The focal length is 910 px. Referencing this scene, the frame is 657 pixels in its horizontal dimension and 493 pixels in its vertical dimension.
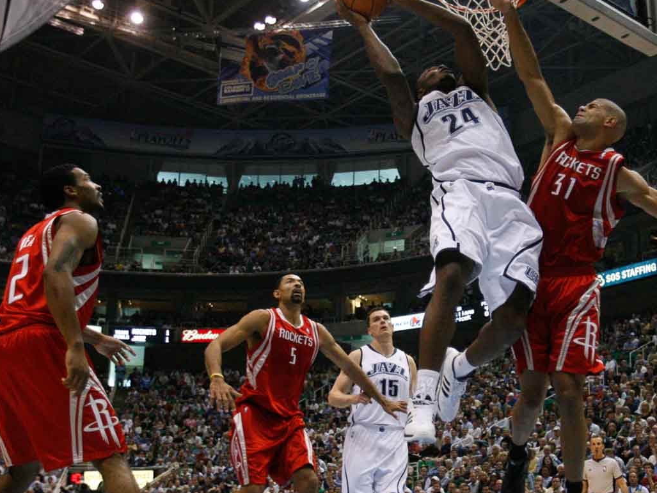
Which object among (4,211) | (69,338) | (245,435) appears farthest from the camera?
(4,211)

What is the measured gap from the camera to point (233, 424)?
5.70 m

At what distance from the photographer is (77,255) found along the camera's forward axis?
378 cm

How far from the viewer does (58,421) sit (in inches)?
144

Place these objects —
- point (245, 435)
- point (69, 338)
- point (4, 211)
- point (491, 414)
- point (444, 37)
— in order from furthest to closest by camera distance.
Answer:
point (4, 211) > point (444, 37) > point (491, 414) > point (245, 435) > point (69, 338)

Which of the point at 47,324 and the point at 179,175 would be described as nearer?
the point at 47,324

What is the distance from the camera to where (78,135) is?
33.9 metres

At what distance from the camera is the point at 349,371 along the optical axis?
18.6ft

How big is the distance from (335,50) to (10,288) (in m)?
24.8

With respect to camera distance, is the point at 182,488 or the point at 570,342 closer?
the point at 570,342

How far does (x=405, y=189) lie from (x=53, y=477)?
15.0 m

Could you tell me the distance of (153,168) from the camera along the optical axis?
34.6 meters

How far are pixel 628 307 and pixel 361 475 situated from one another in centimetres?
2130

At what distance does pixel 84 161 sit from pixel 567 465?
105 ft

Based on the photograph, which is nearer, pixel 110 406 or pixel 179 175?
pixel 110 406

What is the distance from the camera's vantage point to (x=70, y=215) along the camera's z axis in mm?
3827

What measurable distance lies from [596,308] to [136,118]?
3188 cm

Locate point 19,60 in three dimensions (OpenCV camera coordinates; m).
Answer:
(-10.06, -6.07, 31.35)

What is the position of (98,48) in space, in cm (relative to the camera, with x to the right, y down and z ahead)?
(-737, -635, 3061)

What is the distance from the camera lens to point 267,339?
18.4 feet

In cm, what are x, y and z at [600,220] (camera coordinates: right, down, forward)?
(125, -12, 408)

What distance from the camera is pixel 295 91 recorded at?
23394mm

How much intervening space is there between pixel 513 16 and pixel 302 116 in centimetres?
2865
